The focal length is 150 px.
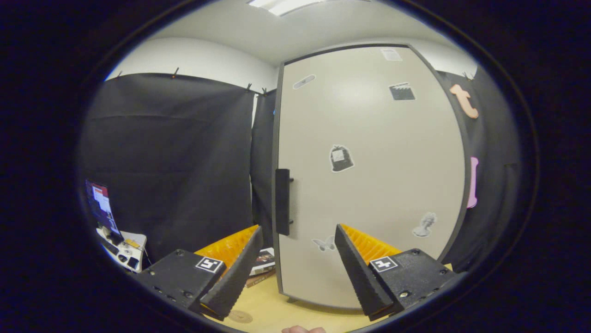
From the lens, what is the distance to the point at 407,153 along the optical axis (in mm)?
188

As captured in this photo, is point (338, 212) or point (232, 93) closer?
point (338, 212)

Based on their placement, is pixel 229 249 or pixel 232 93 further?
pixel 232 93

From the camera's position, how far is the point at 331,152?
0.261 m

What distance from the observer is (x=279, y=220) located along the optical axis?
29.4 centimetres

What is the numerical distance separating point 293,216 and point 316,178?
0.340ft

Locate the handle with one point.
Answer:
(282, 201)

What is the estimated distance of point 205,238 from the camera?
0.783m

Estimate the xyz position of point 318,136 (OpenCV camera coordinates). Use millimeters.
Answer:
(43, -73, 276)

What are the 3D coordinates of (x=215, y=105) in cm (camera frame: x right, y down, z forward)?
(-69.4, -63.3, 102.2)

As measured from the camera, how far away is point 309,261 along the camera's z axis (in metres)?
0.271

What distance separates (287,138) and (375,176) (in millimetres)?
197

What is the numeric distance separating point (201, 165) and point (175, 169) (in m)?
0.278

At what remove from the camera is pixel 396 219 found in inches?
7.59

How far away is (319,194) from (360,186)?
0.079 meters

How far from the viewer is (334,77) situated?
25.7 centimetres

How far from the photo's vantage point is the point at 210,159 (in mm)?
914

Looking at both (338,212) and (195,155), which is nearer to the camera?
(338,212)
